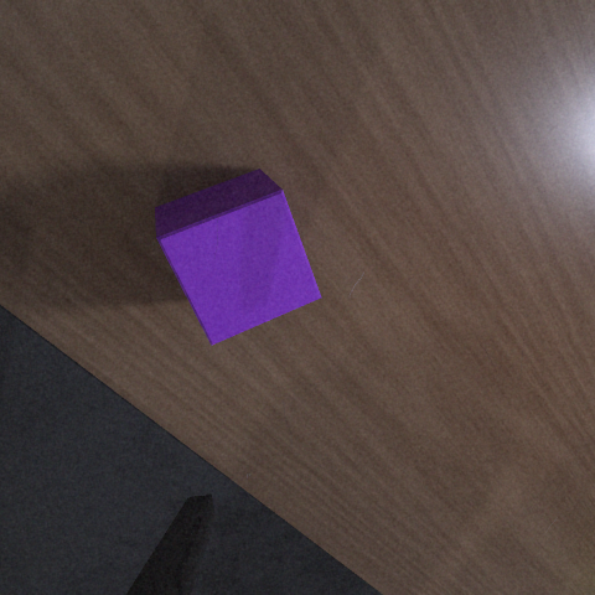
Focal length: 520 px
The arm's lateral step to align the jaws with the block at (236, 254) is 4 centimetres to the left.
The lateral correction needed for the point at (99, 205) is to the left.
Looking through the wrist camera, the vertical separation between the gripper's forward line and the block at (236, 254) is 5 centimetres up.
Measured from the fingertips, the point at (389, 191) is 8 centimetres away.
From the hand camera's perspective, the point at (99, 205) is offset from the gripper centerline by 5 centimetres up.
